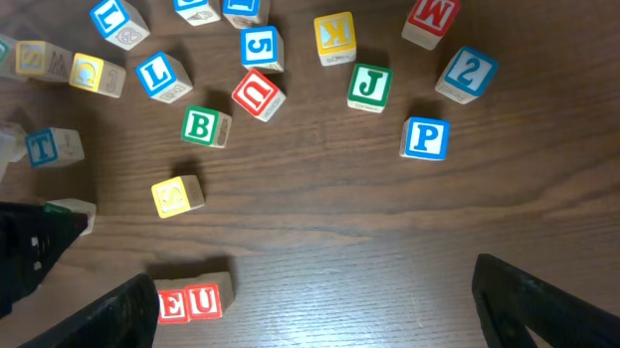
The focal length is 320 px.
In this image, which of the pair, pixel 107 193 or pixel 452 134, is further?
pixel 107 193

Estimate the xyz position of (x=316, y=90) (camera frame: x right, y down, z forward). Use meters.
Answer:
(0.006, -0.074, 0.286)

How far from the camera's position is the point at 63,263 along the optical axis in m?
0.33

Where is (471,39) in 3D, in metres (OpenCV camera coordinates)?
(0.134, -0.112, 0.269)

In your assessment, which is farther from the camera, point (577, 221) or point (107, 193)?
point (107, 193)

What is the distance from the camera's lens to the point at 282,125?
291 millimetres

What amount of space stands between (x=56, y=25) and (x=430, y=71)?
14.42 inches

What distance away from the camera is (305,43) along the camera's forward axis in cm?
28.7

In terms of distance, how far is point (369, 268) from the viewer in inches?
11.22

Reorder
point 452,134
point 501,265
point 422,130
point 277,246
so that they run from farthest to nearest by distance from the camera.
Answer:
point 277,246 → point 452,134 → point 422,130 → point 501,265

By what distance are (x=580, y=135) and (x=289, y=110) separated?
0.24m

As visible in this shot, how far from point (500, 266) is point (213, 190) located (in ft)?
0.85

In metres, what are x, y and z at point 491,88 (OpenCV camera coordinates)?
(0.150, -0.070, 0.268)

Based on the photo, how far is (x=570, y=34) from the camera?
259mm

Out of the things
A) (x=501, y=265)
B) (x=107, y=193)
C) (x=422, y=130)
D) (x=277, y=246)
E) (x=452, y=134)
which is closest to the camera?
(x=501, y=265)

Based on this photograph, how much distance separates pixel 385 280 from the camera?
0.28 metres

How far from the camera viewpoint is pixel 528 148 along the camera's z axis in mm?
265

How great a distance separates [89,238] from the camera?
320 millimetres

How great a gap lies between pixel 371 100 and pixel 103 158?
26.4 cm

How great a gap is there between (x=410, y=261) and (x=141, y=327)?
238mm

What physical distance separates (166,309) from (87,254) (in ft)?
0.38

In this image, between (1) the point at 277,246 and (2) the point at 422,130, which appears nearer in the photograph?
(2) the point at 422,130

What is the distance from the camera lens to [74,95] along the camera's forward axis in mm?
318
